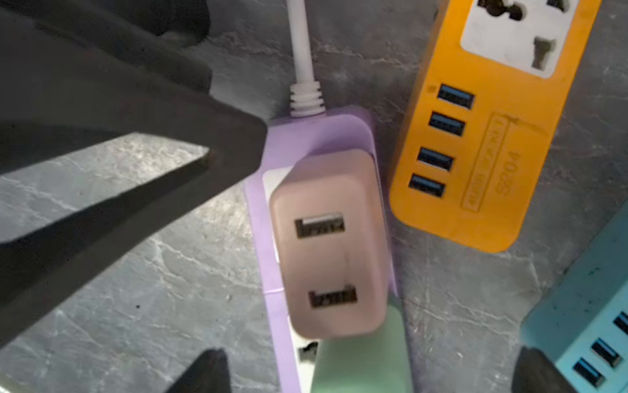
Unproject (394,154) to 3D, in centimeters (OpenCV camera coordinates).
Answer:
(3.2, -1.6, 17.0)

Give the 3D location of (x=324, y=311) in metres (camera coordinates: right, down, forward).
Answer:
(0.004, 0.027, 0.118)

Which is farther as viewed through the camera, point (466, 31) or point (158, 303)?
point (158, 303)

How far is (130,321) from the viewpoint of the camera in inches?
8.59

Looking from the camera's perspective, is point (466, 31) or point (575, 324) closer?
point (466, 31)

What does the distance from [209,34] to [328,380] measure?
131mm

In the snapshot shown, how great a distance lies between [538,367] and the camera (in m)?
0.088

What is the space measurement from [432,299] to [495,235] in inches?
2.05

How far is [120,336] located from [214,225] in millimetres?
66

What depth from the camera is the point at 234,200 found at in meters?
0.197

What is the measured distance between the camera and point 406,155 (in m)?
0.151

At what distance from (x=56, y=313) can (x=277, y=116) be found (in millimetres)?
132

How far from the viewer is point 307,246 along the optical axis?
0.377ft

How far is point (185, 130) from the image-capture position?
0.350 ft

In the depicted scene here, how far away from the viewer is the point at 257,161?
0.128 meters

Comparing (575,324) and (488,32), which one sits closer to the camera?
(488,32)

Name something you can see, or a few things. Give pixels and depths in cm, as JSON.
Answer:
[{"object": "purple power strip", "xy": [320, 131], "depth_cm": 15.3}]

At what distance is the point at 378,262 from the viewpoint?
0.115 m
